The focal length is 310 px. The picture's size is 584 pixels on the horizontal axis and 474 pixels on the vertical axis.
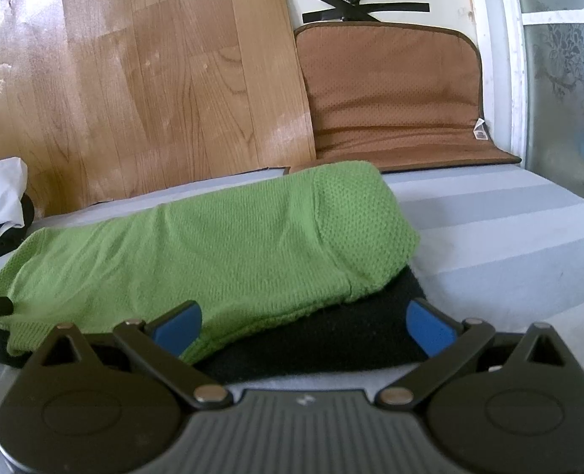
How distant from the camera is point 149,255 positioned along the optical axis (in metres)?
0.194

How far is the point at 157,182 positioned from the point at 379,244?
460mm

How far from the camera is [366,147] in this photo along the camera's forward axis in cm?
47.9

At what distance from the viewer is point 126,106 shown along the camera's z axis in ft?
1.586

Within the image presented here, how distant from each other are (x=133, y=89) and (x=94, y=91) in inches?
3.74

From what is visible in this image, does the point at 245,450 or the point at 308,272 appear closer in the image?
the point at 245,450

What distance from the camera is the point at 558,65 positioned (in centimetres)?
33.9

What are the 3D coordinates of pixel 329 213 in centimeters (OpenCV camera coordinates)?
(2.2, -1.4, 18.8)

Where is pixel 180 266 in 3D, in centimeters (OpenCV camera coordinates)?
(-6.8, 1.8, 18.3)

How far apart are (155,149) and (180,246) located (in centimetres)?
38.1

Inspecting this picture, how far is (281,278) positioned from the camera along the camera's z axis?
0.532ft

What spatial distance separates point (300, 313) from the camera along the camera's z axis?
14.4 centimetres

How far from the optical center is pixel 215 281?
16.7cm

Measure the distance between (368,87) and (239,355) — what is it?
0.465m

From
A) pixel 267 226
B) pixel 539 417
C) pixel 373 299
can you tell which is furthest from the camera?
pixel 267 226

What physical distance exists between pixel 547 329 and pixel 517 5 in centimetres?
66.6

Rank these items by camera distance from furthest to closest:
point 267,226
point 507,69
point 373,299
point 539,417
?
point 507,69, point 267,226, point 373,299, point 539,417

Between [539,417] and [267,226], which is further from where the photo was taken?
[267,226]

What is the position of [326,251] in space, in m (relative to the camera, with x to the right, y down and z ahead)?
(0.019, 0.008, 0.175)

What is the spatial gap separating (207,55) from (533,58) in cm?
59.5

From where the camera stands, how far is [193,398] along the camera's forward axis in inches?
2.22

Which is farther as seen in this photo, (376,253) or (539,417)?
(376,253)

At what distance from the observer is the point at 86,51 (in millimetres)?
450
